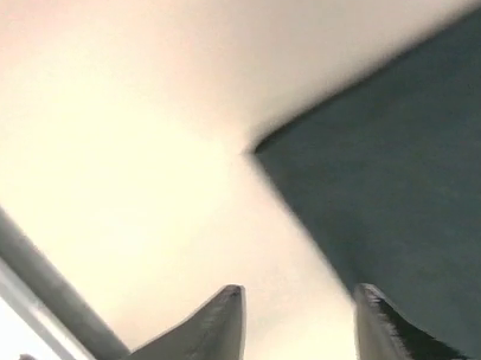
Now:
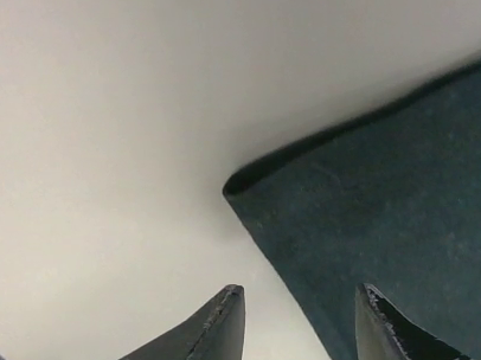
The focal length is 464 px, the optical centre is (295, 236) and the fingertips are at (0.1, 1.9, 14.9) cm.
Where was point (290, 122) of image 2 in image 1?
[294, 95]
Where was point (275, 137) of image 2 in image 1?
[284, 108]
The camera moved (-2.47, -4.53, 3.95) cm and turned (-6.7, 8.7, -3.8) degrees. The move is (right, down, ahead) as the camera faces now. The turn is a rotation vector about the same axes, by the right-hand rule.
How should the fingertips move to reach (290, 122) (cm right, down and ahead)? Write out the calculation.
In image 1: (294, 95)
Lens distortion: small
Corrected for the turn = (294, 95) rotated by (6.7, -8.7, 3.8) degrees = (233, 29)
Parallax in y = 29 - 122 = -93 px
Pixels from centre = 29 - 236 = -207 px
Depth = (focal length × move down - pixels from centre × move ahead) / parallax = (464 × (-4.53) - (-207) × 3.95) / (-93) = (-2101.92 - (-817.65)) / (-93) = -1284.27 / (-93) = 13.8 cm
Right of the camera = (x - centre x) × depth / focal length = (290 - 295) × 13.8 / 464 = -0.1 cm
Down from the camera = (y - centre y) × depth / focal length = (122 - 236) × 13.8 / 464 = -3.4 cm
From the fingertips = (right, down, depth) - fingertips = (-0.1, -3.4, 13.8) - (0.1, 1.9, 14.9) = (-0.2, -5.3, -1.1) cm
If I closed now, would that point be between the fingertips? no
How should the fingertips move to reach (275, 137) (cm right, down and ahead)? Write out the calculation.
In image 1: (284, 108)
Lens distortion: small
Corrected for the turn = (284, 108) rotated by (6.7, -8.7, 3.8) degrees = (222, 42)
Parallax in y = 42 - 137 = -95 px
Pixels from centre = 42 - 236 = -194 px
Depth = (focal length × move down - pixels from centre × move ahead) / parallax = (464 × (-4.53) - (-194) × 3.95) / (-95) = (-2101.92 - (-766.3)) / (-95) = -1335.62 / (-95) = 14.1 cm
Right of the camera = (x - centre x) × depth / focal length = (275 - 295) × 14.1 / 464 = -0.6 cm
Down from the camera = (y - centre y) × depth / focal length = (137 - 236) × 14.1 / 464 = -3.0 cm
From the fingertips = (right, down, depth) - fingertips = (-0.6, -3.0, 14.1) - (0.1, 1.9, 14.9) = (-0.7, -4.9, -0.8) cm
If I closed now, would that point be between the fingertips? no
